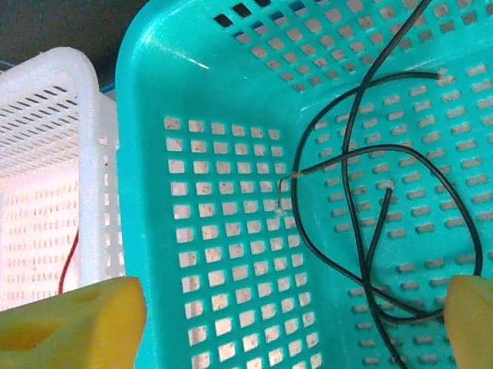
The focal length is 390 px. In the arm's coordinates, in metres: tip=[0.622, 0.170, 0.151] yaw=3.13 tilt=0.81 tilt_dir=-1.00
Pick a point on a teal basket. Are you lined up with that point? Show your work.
Teal basket: at (272, 29)
Spot straight below the gripper: (417, 257)
Gap right in the image ≈ -0.043 m
Gap up in the image ≈ 0.107 m
Image right, in the arm's axes = (cos(yaw), sin(yaw)) = (cos(3.13), sin(3.13)) = (-1.000, 0.012)
Image up, in the arm's axes = (-sin(yaw), cos(yaw)) = (-0.012, -1.000)
Move = gap right · image right + gap up · image up = -0.043 · (-1.000, 0.012) + 0.107 · (-0.012, -1.000) = (0.042, -0.108) m
Goal = tip + move = (0.622, 0.170) + (0.042, -0.108) = (0.664, 0.062) m
Length of the move = √(0.042² + (-0.108)²) = 0.116 m
Lined up (within 0.02 m)? 0.116 ≥ 0.02, so no
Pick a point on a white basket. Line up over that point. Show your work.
White basket: at (41, 122)
Spot straight below the gripper: (417, 257)
Gap right in the image ≈ -0.248 m
Gap up in the image ≈ 0.093 m
Image right, in the arm's axes = (cos(yaw), sin(yaw)) = (cos(3.13), sin(3.13)) = (-1.000, 0.012)
Image up, in the arm's axes = (-sin(yaw), cos(yaw)) = (-0.012, -1.000)
Move = gap right · image right + gap up · image up = -0.248 · (-1.000, 0.012) + 0.093 · (-0.012, -1.000) = (0.247, -0.096) m
Goal = tip + move = (0.622, 0.170) + (0.247, -0.096) = (0.869, 0.074) m
Length of the move = √(0.247² + (-0.096)²) = 0.265 m
Lined up before the move (within 0.02 m)? 0.265 ≥ 0.02, so no
